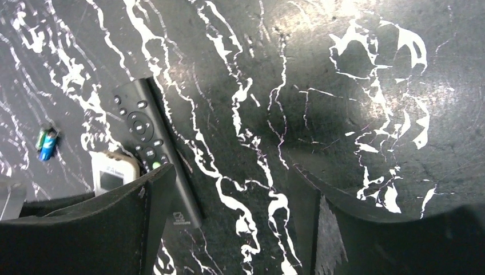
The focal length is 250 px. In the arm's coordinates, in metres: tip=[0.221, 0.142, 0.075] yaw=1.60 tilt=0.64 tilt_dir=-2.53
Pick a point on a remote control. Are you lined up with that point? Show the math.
Remote control: at (134, 97)
Going straight down, the gripper lands at: (261, 137)
Error right in the image ≈ -0.112 m
Error up in the image ≈ 0.028 m
Image right, in the arm's axes = (cos(yaw), sin(yaw)) = (cos(1.60), sin(1.60)) = (-0.029, 1.000)
Image up, in the arm's axes = (-sin(yaw), cos(yaw)) = (-1.000, -0.029)
Move = error right × image right + error up × image up = -0.112 × (-0.029, 1.000) + 0.028 × (-1.000, -0.029) = (-0.025, -0.113) m
Target = tip + move = (0.221, 0.142) + (-0.025, -0.113) = (0.196, 0.029) m
Distance to move = √((-0.025)² + (-0.113)²) = 0.116 m
Lined up (within 0.02 m)? 0.116 ≥ 0.02, so no
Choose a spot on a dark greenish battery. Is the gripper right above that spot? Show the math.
Dark greenish battery: at (46, 127)
Going straight down, the gripper lands at: (261, 137)
Error right in the image ≈ -0.257 m
Error up in the image ≈ -0.017 m, ignoring height (the point only appears above the landing spot because of the viewpoint)
Image right, in the arm's axes = (cos(yaw), sin(yaw)) = (cos(1.60), sin(1.60)) = (-0.029, 1.000)
Image up, in the arm's axes = (-sin(yaw), cos(yaw)) = (-1.000, -0.029)
Move = error right × image right + error up × image up = -0.257 × (-0.029, 1.000) + (-0.017) × (-1.000, -0.029) = (0.024, -0.257) m
Target = tip + move = (0.221, 0.142) + (0.024, -0.257) = (0.245, -0.115) m
Distance to move = √(0.024² + (-0.257)²) = 0.258 m
Lined up (within 0.02 m)? 0.258 ≥ 0.02, so no
